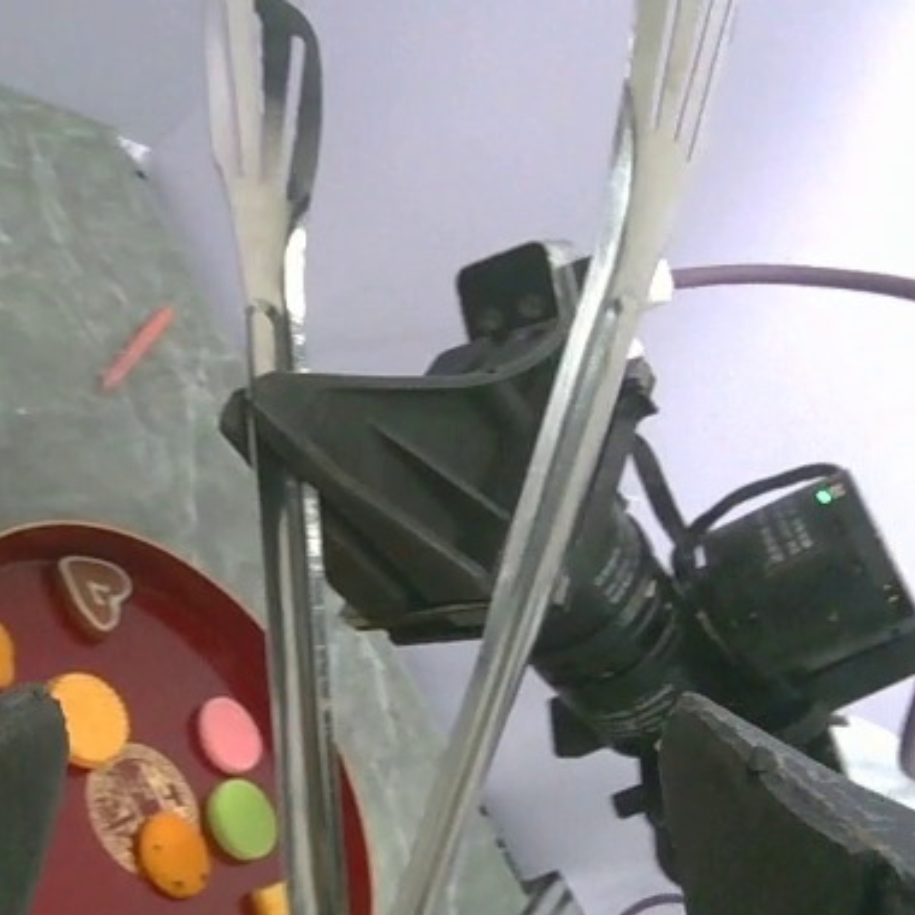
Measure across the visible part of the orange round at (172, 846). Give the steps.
True size ≈ 4.1 cm
Edges: (172, 812), (172, 896)
Size in pixels = 896 − 812 = 84 px
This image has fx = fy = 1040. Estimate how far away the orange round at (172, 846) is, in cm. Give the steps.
Distance = focal length × true size ÷ size in pixels = 1040 × 4.1 ÷ 84 = 50.8 cm
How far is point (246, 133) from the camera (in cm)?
23.8
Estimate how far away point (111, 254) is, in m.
0.749
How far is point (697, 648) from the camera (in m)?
0.347
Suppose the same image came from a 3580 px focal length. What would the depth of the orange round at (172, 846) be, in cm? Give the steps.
Distance = focal length × true size ÷ size in pixels = 3580 × 4.1 ÷ 84 = 174.7 cm
